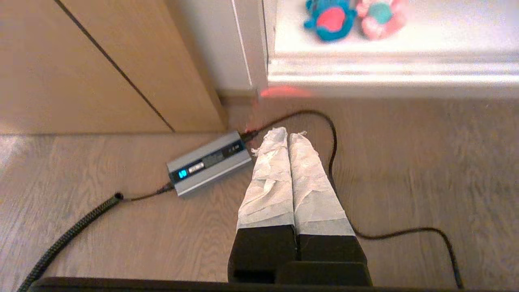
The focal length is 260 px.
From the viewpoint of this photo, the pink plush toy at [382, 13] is 750 mm away.
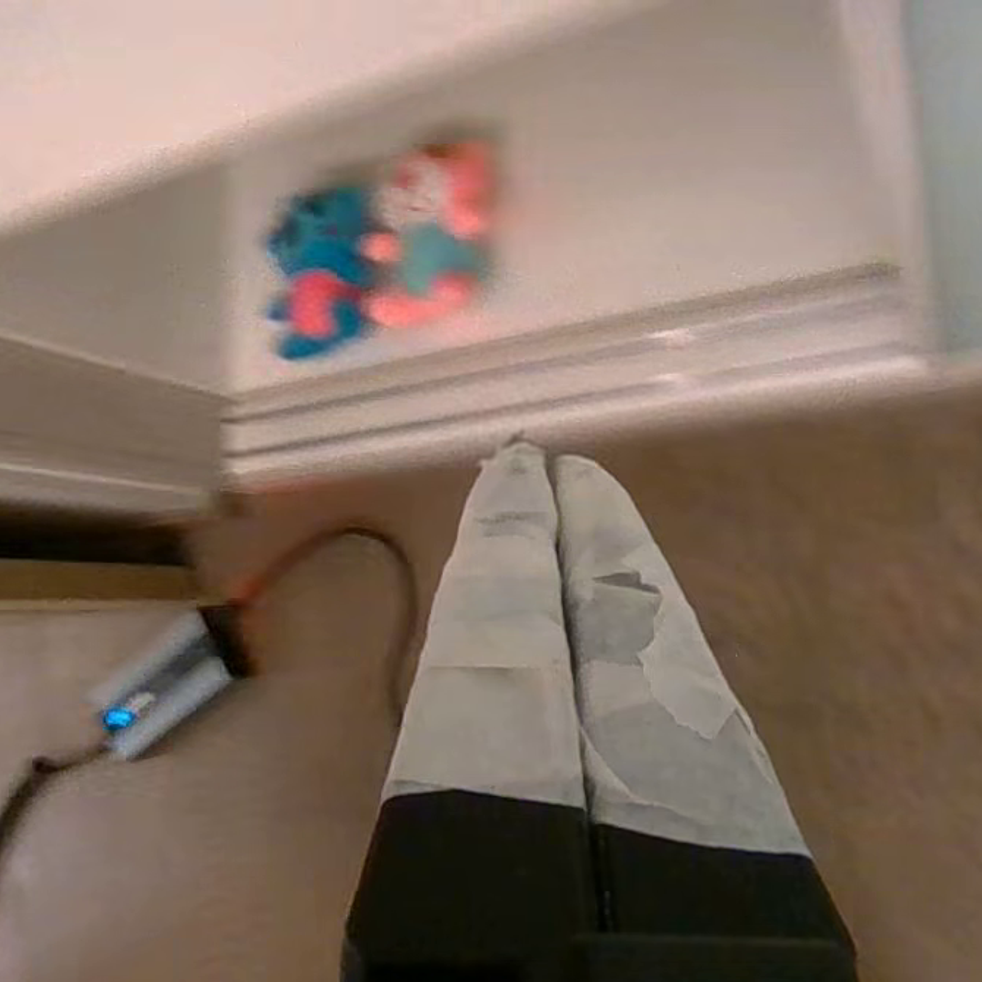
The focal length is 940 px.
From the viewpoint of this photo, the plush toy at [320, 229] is 996 mm away.
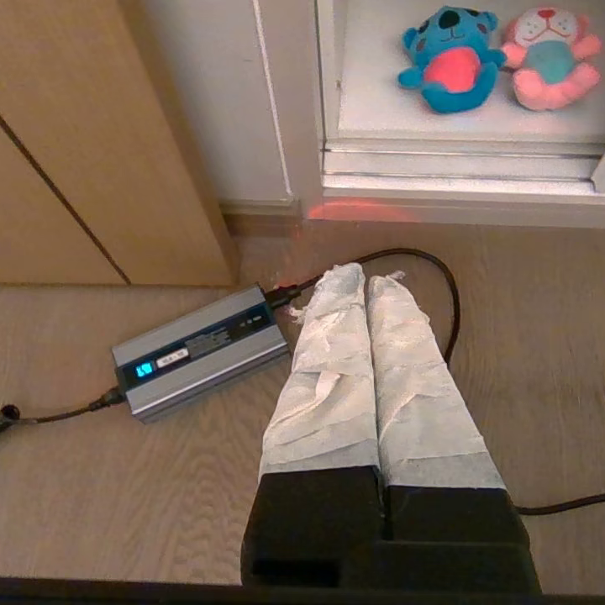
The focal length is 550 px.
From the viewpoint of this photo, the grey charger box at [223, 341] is 752 mm away.
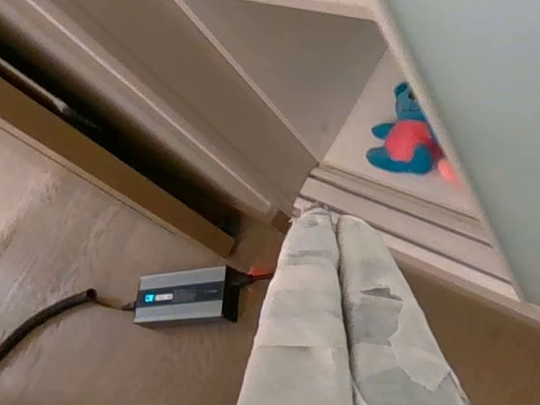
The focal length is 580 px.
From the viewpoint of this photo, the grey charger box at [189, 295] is 1165 mm away.
